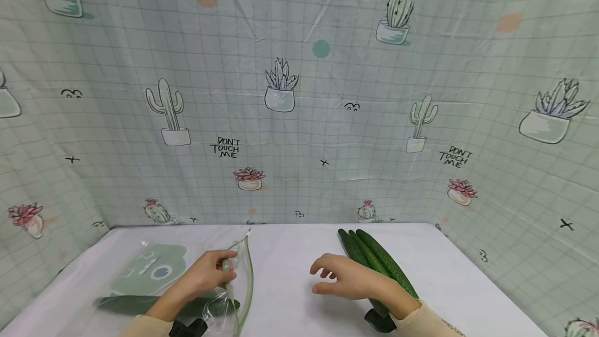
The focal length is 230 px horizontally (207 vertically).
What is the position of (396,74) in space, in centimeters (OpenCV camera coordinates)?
(21.7, -23.4, 52.3)

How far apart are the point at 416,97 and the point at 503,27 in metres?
0.208

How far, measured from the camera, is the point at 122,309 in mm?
422

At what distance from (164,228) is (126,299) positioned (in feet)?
0.760

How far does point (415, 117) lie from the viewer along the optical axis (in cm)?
58.8

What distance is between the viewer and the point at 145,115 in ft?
1.638

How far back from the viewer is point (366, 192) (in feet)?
2.272

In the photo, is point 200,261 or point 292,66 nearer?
point 200,261

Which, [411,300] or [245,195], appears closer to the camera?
[411,300]

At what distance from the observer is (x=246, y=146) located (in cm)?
58.0

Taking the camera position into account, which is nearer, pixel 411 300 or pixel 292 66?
pixel 411 300

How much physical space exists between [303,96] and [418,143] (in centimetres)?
33.7

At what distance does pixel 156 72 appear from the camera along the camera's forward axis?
0.468m

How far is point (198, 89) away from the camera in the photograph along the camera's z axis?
1.628 feet

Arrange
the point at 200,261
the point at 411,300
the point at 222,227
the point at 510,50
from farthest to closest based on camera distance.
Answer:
the point at 222,227, the point at 510,50, the point at 200,261, the point at 411,300

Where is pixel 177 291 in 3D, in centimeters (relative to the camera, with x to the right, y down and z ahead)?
(-19.4, 21.6, 36.5)

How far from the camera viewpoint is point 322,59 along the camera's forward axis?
500 millimetres

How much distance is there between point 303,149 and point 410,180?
0.332 metres

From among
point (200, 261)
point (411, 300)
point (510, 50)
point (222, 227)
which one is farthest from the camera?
point (222, 227)

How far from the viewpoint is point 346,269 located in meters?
0.417

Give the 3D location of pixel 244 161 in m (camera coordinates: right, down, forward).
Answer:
(-0.143, -0.020, 0.601)

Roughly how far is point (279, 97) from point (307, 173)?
0.240 m

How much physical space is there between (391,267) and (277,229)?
0.328m
